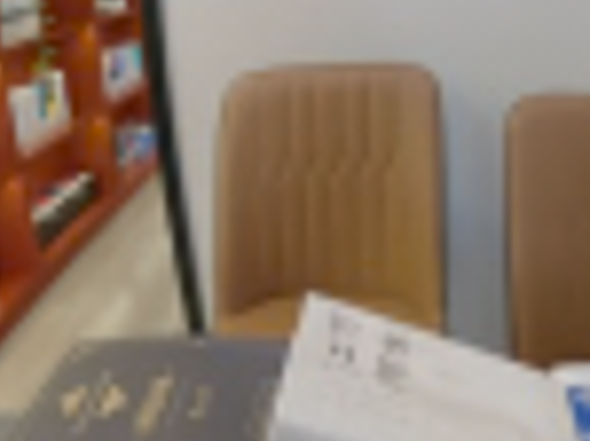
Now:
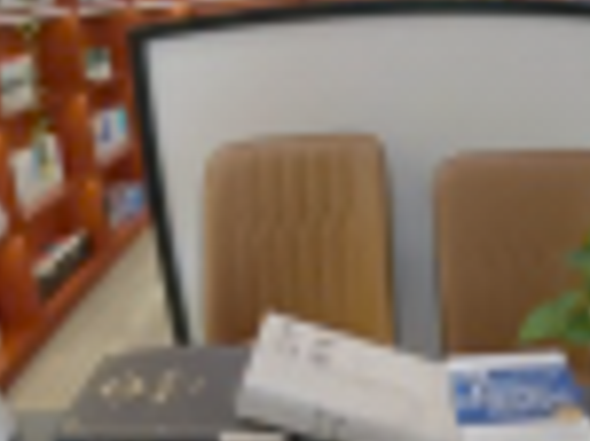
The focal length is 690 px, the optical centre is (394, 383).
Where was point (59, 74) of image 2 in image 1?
[66, 5]
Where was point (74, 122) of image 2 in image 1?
[82, 56]
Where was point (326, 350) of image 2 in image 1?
[397, 357]
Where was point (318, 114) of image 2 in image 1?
[359, 41]
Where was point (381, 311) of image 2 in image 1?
[430, 275]
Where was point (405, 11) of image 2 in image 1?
out of view
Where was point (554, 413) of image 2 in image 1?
out of view
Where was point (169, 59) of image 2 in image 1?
out of view
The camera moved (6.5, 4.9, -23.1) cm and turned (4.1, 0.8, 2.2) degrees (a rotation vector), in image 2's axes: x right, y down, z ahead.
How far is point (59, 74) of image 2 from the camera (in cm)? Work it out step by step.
In image 1: (66, 5)
Lens distortion: too large to triangulate
Depth ≈ 278.9 cm
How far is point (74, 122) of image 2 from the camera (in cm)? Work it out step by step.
In image 1: (82, 56)
Lens distortion: too large to triangulate
Depth ≈ 290.9 cm
